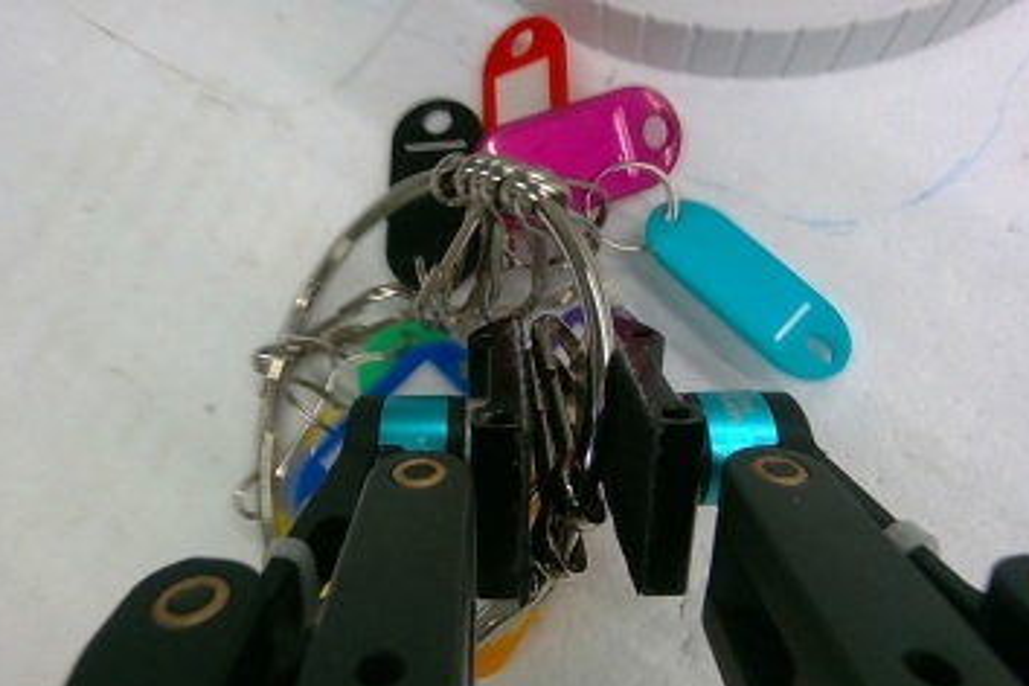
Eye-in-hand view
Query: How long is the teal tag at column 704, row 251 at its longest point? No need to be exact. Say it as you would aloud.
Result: five centimetres
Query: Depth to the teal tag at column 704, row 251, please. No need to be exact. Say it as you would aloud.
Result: thirteen centimetres
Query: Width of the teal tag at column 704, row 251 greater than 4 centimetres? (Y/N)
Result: N
